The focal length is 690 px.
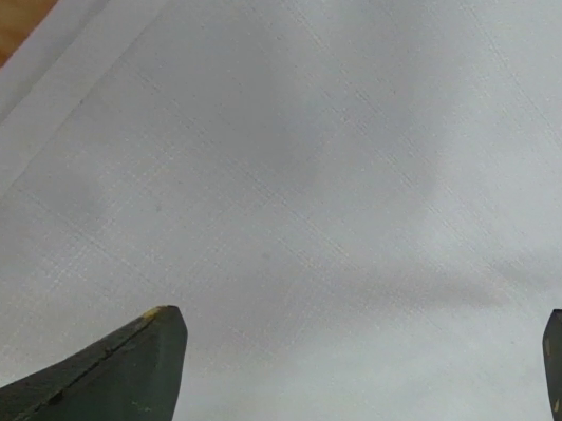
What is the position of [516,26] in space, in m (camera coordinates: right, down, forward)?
(0.070, -0.055, 0.199)

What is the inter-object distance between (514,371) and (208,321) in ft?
0.435

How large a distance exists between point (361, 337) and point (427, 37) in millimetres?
96

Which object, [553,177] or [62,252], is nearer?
[62,252]

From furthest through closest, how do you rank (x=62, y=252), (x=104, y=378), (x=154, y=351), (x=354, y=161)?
(x=354, y=161) > (x=62, y=252) > (x=154, y=351) > (x=104, y=378)

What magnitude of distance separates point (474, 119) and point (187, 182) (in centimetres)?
8.9

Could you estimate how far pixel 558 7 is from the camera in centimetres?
20.2

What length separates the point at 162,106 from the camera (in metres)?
0.170

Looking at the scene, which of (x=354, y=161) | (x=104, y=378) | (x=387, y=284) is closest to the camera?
(x=104, y=378)

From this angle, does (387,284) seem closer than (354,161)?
No

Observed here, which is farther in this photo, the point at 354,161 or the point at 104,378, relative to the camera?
the point at 354,161

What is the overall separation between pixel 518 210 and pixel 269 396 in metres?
0.103

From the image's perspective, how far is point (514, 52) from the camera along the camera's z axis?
0.202 metres

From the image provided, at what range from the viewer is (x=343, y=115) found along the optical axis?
0.189 m

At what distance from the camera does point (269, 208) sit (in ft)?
0.625

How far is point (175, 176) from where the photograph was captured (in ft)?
0.581

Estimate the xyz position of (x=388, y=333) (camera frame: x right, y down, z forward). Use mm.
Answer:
(36, 41, 225)

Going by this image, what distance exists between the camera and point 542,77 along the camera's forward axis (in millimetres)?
210

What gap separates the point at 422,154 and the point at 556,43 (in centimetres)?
5.6

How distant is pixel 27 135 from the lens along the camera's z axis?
16.1 cm

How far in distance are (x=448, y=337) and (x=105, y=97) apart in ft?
0.465

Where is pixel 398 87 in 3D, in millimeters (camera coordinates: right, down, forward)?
(33, -35, 191)

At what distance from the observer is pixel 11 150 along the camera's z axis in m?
0.161
